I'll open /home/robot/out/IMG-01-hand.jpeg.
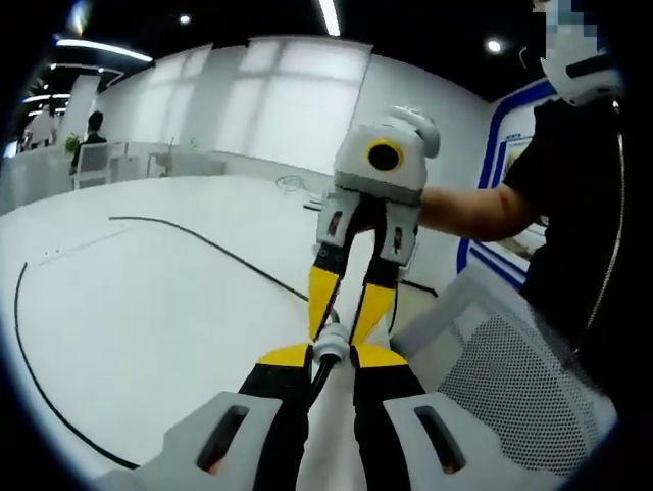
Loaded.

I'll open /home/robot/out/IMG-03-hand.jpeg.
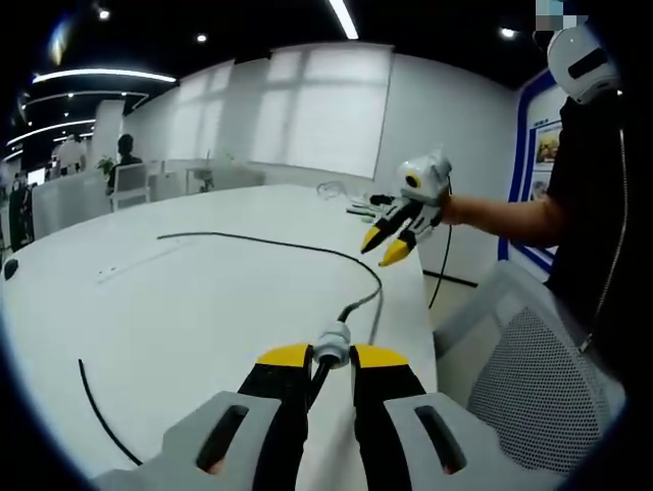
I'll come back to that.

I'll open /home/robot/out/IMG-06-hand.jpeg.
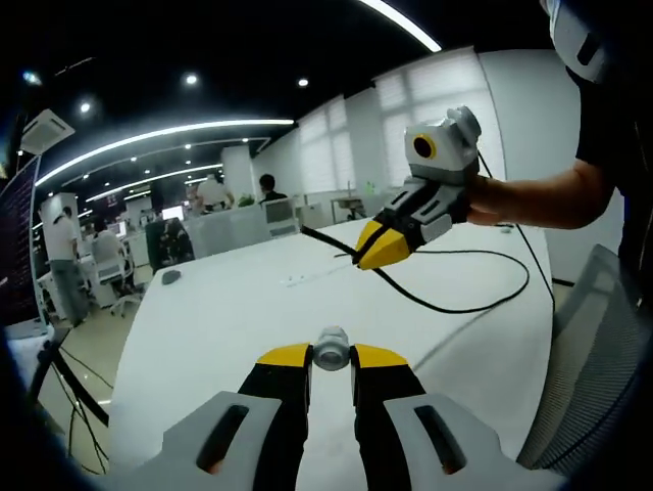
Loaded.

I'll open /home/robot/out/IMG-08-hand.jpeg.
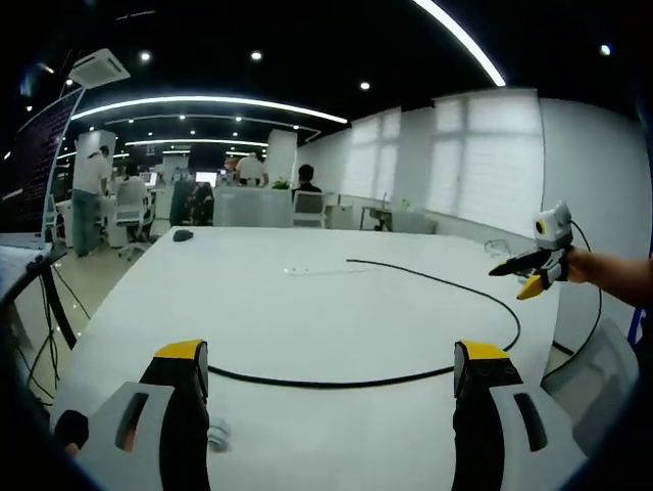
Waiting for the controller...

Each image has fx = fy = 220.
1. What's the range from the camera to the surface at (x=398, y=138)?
3.314 m
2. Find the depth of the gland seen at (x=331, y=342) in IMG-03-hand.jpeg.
0.119 m
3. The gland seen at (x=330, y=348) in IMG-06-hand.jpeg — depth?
0.117 m
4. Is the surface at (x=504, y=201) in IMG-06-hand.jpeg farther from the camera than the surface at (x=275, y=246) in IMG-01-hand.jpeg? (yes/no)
No
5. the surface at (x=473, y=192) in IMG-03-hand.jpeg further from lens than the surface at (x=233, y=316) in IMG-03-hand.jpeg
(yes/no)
Yes
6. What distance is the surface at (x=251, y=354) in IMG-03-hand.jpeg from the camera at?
0.228 m
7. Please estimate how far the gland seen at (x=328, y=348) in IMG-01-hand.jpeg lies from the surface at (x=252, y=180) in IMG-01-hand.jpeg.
1.646 m
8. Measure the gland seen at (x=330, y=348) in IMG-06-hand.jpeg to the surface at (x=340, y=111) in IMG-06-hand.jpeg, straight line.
4.177 m
